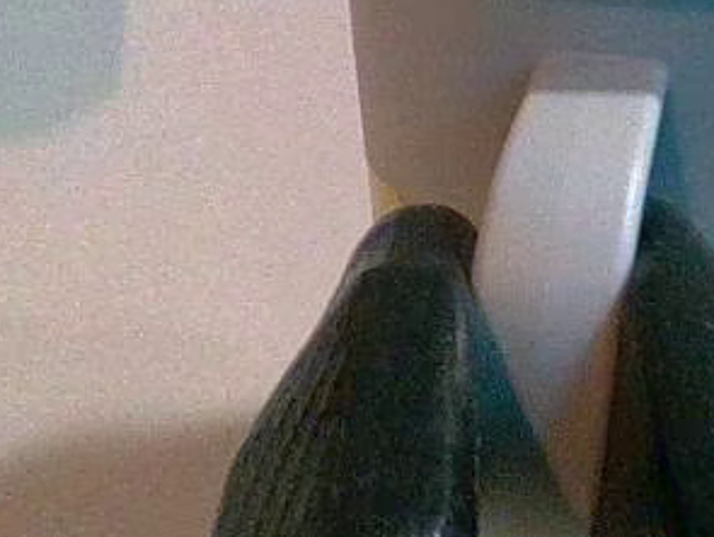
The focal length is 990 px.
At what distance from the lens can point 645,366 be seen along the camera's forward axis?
0.228ft

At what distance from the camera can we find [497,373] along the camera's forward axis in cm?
8.0

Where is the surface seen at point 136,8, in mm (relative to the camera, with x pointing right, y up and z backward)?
(-71, 85, -321)

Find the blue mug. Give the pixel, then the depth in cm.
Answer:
(676, 27), 8.5 cm

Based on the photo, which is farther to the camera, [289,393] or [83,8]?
[83,8]

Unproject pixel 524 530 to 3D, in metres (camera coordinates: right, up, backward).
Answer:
(0.015, -0.023, -0.089)

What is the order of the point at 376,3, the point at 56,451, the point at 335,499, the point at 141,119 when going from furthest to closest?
the point at 141,119 → the point at 56,451 → the point at 376,3 → the point at 335,499

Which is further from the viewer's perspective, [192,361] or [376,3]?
[192,361]

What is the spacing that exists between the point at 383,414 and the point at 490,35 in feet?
0.14

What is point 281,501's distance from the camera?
6.5 cm

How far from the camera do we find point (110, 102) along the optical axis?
0.28m

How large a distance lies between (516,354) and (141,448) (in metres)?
0.12

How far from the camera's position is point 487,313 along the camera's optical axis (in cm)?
7.9

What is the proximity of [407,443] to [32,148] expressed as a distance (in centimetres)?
21.8

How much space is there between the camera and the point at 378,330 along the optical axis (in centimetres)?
7.2

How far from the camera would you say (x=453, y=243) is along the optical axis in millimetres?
86

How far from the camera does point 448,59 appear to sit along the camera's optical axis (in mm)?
101
